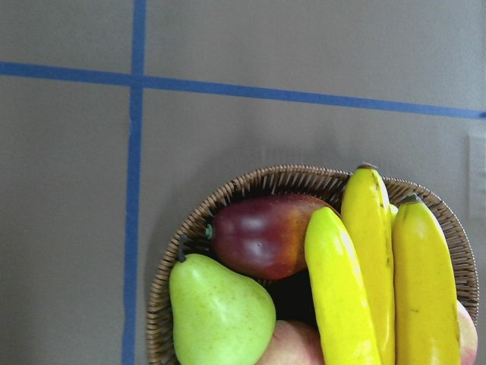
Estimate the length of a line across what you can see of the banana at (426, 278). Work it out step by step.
Actual size ≈ 3.7 cm
Endpoints: (395, 280), (453, 278)
Size in the image = sqrt((453 - 395)^2 + (280 - 278)^2) = 58 px
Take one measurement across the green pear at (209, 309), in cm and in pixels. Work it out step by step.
Actual size ≈ 7.1 cm
Endpoints: (172, 309), (274, 309)
Size in the image = 274 - 172 = 102 px
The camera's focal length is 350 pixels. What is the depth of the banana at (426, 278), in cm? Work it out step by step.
Depth = focal length * actual size / size in the image = 350 * 3.7 / 58 = 22.3 cm
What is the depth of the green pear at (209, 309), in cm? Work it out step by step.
Depth = focal length * actual size / size in the image = 350 * 7.1 / 102 = 24.4 cm
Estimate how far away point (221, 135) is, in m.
0.322
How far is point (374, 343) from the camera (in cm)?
21.8
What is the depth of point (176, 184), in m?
0.307
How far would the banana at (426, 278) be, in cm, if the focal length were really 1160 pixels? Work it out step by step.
Depth = focal length * actual size / size in the image = 1160 * 3.7 / 58 = 74.0 cm
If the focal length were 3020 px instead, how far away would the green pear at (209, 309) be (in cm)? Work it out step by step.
Depth = focal length * actual size / size in the image = 3020 * 7.1 / 102 = 210.2 cm
